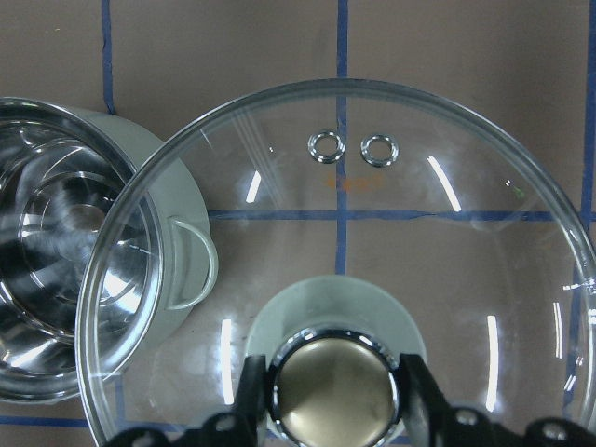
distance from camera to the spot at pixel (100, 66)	17.7 inches
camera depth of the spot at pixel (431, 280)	17.2 inches
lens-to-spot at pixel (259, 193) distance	17.2 inches
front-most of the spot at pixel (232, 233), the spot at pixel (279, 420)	The spot at pixel (279, 420)
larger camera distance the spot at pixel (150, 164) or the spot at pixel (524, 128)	The spot at pixel (524, 128)
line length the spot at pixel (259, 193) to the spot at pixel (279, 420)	12.3 inches
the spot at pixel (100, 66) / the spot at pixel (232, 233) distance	8.7 inches
